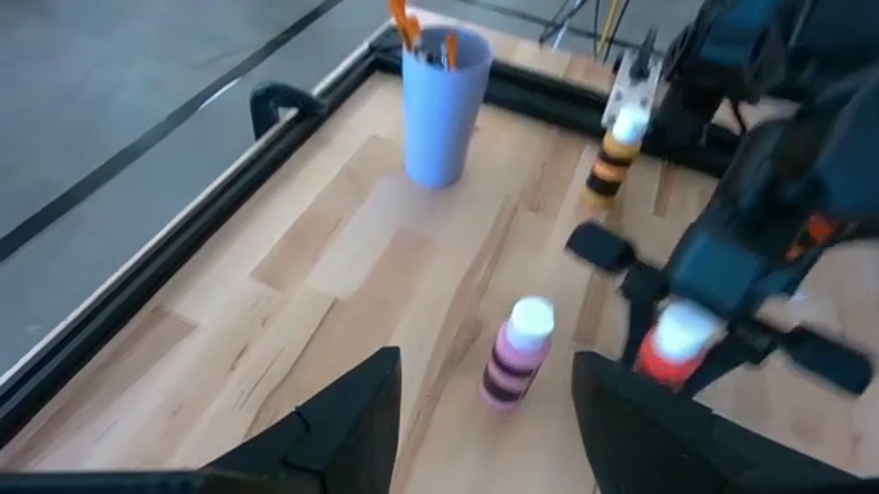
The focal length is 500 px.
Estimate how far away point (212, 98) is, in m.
1.923
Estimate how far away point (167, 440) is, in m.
0.325
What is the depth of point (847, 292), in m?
0.467
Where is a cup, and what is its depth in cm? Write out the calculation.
Position in the image: (444, 91)
Edges: (404, 99), (476, 115)
Size in the image = sqrt((476 - 404)^2 + (115 - 99)^2) = 74 px
Real size ≈ 6.4 cm
Distance = focal length * real size / size in the image = 500 * 6.4 / 74 = 43.2 cm
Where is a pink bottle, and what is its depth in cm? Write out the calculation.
Position in the image: (522, 345)
Edges: (495, 345), (543, 362)
Size in the image = sqrt((543 - 495)^2 + (362 - 345)^2) = 51 px
Real size ≈ 3.1 cm
Distance = focal length * real size / size in the image = 500 * 3.1 / 51 = 30.4 cm
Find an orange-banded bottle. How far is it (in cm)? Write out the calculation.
Position in the image: (626, 133)
Edges: (591, 204), (640, 106)
Size in the image = sqrt((640 - 591)^2 + (204 - 106)^2) = 110 px
Real size ≈ 10.3 cm
Distance = focal length * real size / size in the image = 500 * 10.3 / 110 = 46.8 cm
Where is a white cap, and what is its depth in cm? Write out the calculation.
Position in the image: (533, 315)
Edges: (530, 297), (530, 349)
Size in the image = 349 - 297 = 52 px
Real size ≈ 3.1 cm
Distance = focal length * real size / size in the image = 500 * 3.1 / 52 = 29.8 cm
